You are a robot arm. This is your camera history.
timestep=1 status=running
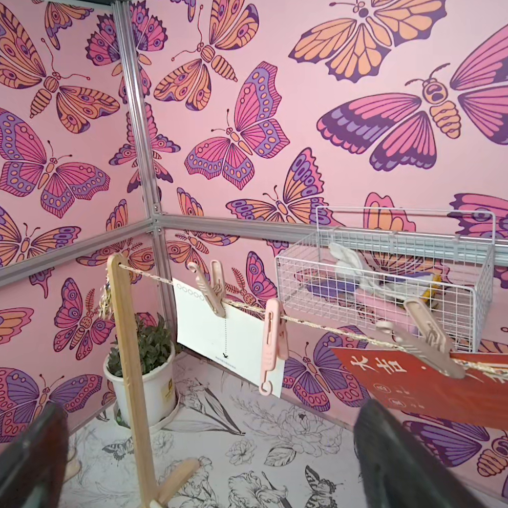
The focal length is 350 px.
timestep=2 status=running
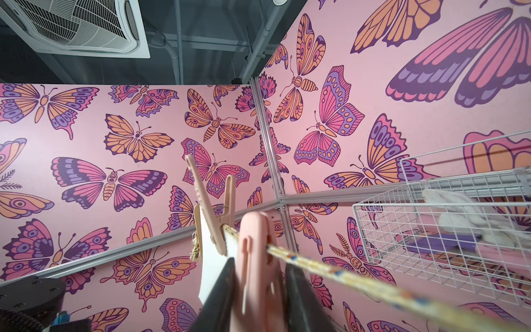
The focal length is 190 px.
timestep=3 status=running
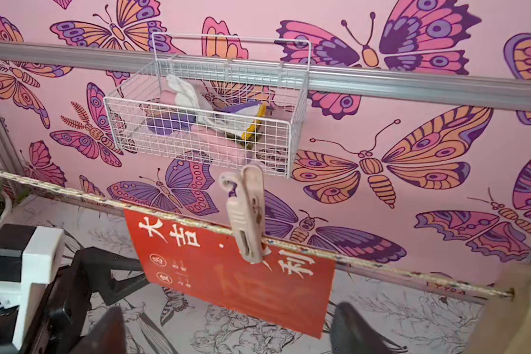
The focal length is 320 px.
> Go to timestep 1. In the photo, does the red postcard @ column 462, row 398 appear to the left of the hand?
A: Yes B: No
B
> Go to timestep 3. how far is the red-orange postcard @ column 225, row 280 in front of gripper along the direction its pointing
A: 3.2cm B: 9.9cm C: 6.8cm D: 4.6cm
B
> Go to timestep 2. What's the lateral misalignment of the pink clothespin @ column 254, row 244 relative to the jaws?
Left 0.3cm
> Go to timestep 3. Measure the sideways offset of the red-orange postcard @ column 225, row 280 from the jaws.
Left 0.3cm
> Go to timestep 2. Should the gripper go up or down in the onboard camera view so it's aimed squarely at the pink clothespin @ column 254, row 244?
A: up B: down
A
